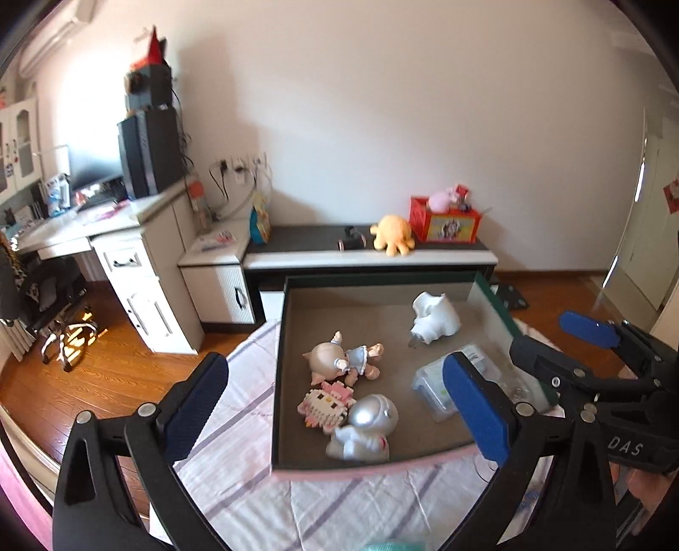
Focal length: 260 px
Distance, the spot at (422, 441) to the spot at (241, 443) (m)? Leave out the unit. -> 0.18
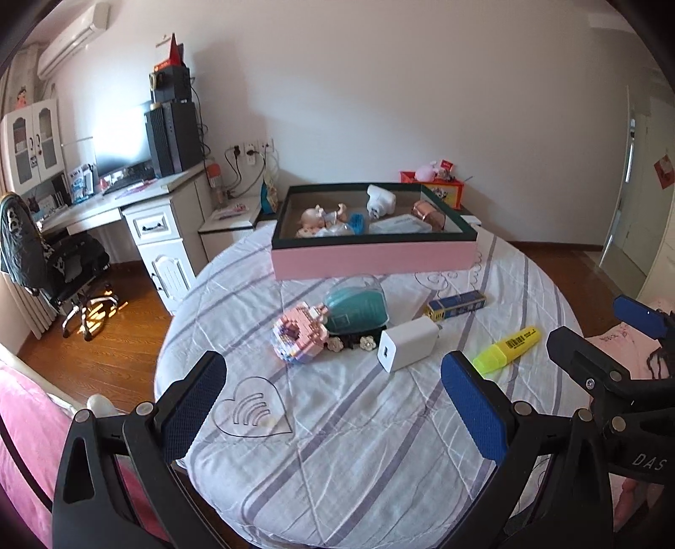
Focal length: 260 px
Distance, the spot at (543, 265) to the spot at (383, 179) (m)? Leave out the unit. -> 1.46
